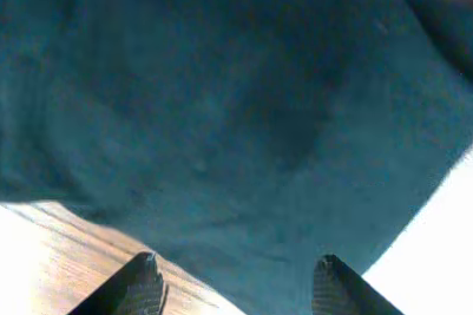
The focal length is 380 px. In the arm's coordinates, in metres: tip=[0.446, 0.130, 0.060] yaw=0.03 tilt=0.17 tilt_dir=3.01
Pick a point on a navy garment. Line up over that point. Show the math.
Navy garment: at (184, 76)
Where the gripper would land: (261, 158)
Offset right in the picture ≈ -0.030 m
Offset up in the picture ≈ 0.032 m
Picture right, in the arm's axes = (cos(yaw), sin(yaw)) = (cos(0.03), sin(0.03)) = (1.000, 0.030)
Picture up, in the arm's axes = (-sin(yaw), cos(yaw)) = (-0.030, 1.000)
Move = offset right × picture right + offset up × picture up = -0.030 × (1.000, 0.030) + 0.032 × (-0.030, 1.000) = (-0.031, 0.031) m
New position = tip + move = (0.446, 0.130) + (-0.031, 0.031) = (0.415, 0.161) m
Distance to move = √((-0.031)² + 0.031²) = 0.044 m
Lined up before moving (within 0.02 m)? 0.044 ≥ 0.02, so no
